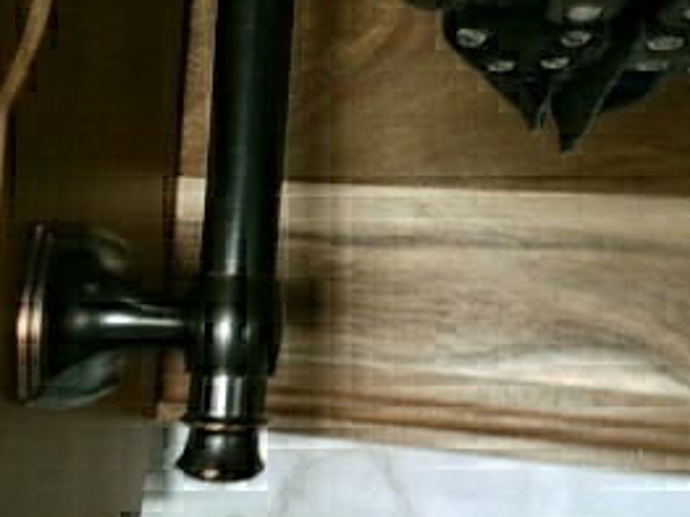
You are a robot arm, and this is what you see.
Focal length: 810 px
| camera range to the surface at (630, 434) | 26.3 cm |
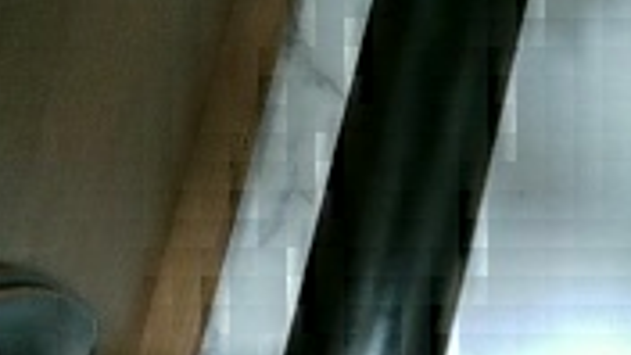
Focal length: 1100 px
| camera range to the surface at (589, 66) | 22.4 cm |
